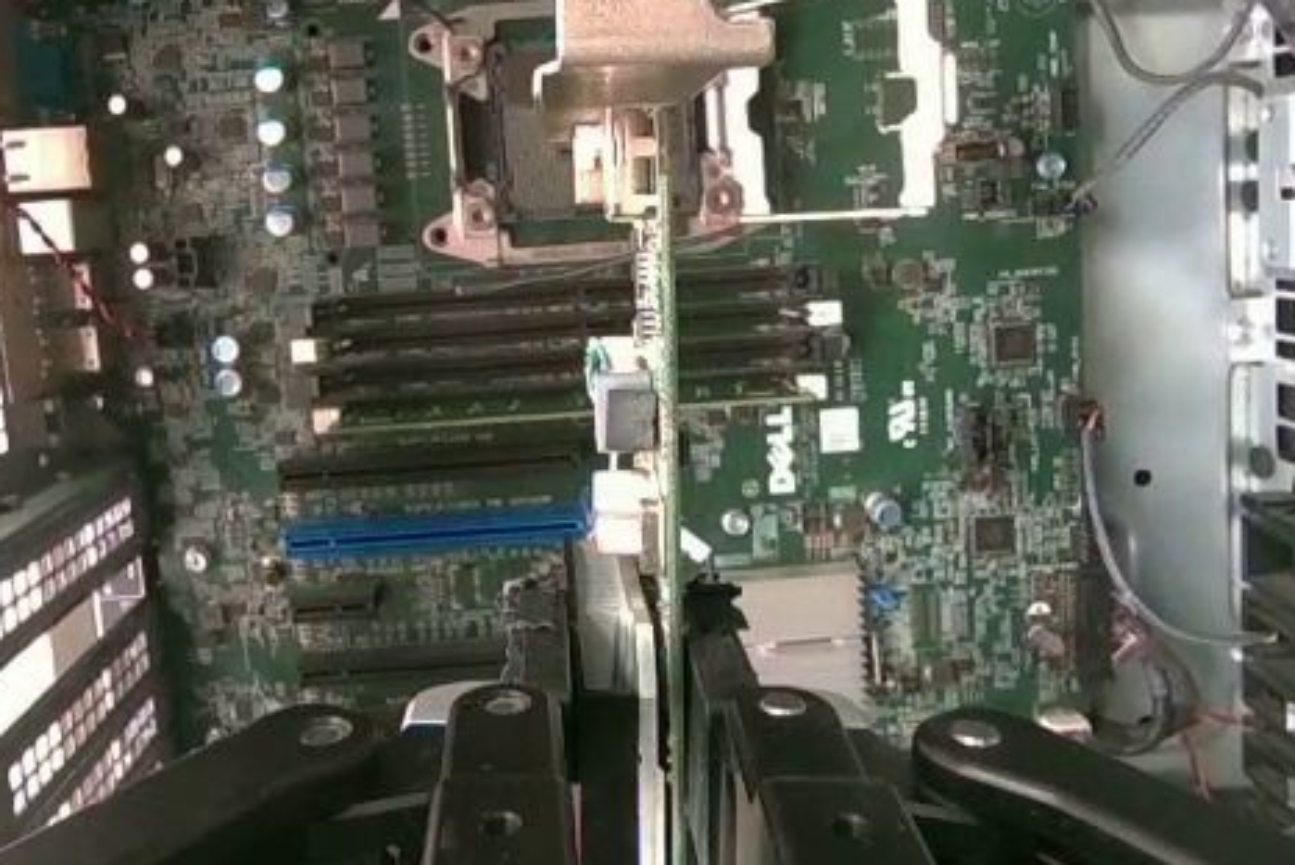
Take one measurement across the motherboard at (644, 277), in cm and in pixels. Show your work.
Real span ≈ 28.1 cm
Edge pixels: (130, 301), (1079, 257)
Apparent span = √((1079 - 130)² + (301 - 257)²) = 950 px
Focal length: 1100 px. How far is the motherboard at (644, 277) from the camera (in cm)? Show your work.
Depth = focal length · real span / apparent span = 1100 · 28.1 / 950 = 32.5 cm
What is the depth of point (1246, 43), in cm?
32.4
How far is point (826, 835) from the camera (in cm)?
8.3
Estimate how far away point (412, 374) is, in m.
0.322
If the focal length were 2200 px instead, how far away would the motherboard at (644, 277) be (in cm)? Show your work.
Depth = focal length · real span / apparent span = 2200 · 28.1 / 950 = 65.1 cm
